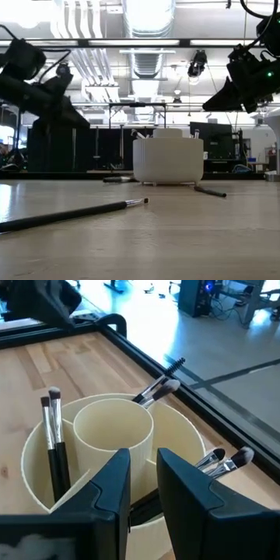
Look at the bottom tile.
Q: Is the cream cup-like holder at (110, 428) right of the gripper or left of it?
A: left
